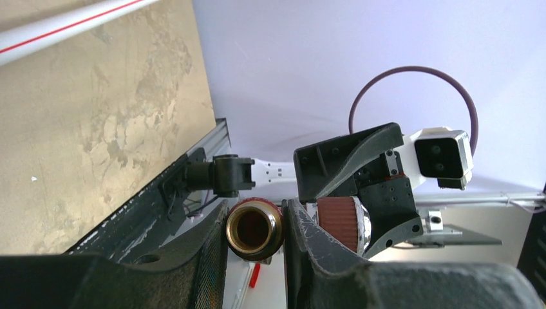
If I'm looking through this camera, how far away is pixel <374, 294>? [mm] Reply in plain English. Relative to the camera, pixel <374, 294> sits at a depth of 32 millimeters.
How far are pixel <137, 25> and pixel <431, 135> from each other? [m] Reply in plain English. Between pixel <137, 25> and pixel <431, 135>, the distance is 0.497 meters.
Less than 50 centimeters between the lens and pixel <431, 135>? yes
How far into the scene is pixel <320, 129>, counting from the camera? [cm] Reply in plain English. From where the picture was taken, pixel <320, 129> is about 83.2 centimeters away.
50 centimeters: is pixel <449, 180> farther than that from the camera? no
